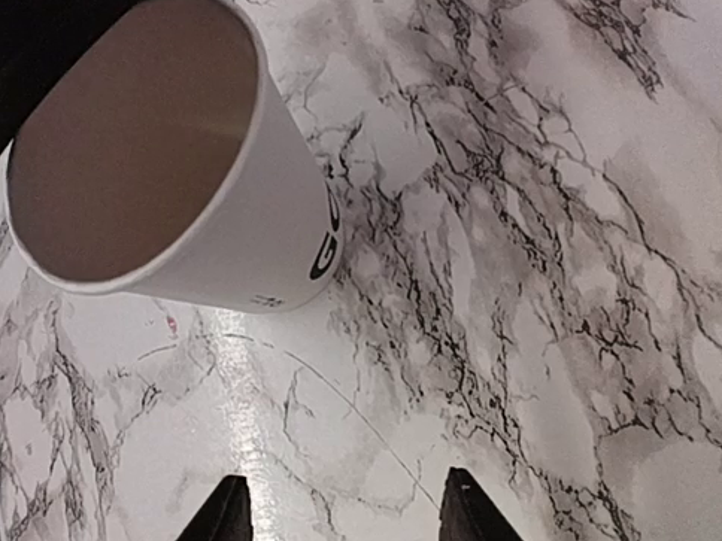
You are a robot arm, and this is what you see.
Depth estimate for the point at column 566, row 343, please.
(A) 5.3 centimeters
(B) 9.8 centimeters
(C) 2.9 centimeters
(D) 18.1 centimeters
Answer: (D) 18.1 centimeters
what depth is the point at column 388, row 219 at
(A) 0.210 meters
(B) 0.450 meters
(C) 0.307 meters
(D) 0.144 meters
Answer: (A) 0.210 meters
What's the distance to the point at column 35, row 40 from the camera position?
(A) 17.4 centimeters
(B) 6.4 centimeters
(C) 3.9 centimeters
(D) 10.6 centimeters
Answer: (B) 6.4 centimeters
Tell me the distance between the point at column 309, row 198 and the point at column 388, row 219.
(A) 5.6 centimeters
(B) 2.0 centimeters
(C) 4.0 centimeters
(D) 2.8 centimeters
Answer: (A) 5.6 centimeters
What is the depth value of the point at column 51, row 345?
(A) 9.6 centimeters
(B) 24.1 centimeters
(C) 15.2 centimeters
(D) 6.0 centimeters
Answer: (B) 24.1 centimeters
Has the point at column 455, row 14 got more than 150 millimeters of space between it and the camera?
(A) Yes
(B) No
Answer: (A) Yes
